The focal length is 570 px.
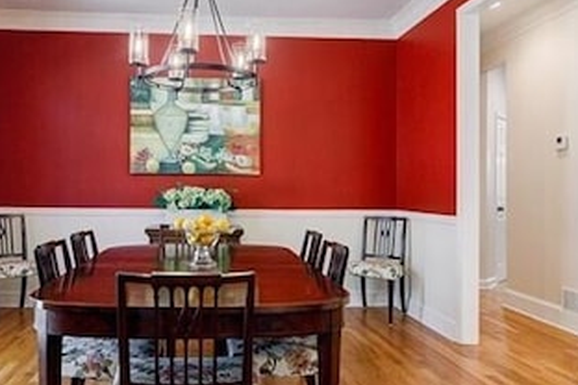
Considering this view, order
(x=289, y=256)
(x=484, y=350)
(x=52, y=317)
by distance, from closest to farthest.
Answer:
(x=52, y=317), (x=289, y=256), (x=484, y=350)

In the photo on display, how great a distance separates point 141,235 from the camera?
5.40 metres

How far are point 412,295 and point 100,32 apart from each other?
3.84 metres

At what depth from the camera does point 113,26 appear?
17.4 feet

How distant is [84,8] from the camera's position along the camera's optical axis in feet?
16.7

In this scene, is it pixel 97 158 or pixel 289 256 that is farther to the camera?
pixel 97 158

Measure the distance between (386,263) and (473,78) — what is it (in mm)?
1702

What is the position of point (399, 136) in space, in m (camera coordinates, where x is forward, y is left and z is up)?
(5.74, -1.04, 0.55)

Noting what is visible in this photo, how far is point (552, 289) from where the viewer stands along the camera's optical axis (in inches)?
198

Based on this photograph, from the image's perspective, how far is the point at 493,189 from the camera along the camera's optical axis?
7125 millimetres

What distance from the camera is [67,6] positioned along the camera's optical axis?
501 cm

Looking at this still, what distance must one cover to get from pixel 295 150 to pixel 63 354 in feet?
12.3

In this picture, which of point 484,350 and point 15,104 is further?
point 15,104

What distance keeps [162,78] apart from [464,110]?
2.40m

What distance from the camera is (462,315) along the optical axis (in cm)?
441

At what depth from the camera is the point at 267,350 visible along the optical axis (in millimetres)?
2345

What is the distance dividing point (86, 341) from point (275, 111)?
372 cm

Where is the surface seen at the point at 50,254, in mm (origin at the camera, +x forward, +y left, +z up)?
(2438, 1076, -280)

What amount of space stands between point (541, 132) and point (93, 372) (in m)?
4.40

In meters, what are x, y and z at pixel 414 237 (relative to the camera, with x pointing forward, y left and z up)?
(5.38, -1.11, -0.42)

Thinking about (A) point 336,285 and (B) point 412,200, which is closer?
(A) point 336,285

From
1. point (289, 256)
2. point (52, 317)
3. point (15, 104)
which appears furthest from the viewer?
point (15, 104)

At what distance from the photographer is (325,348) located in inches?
80.0
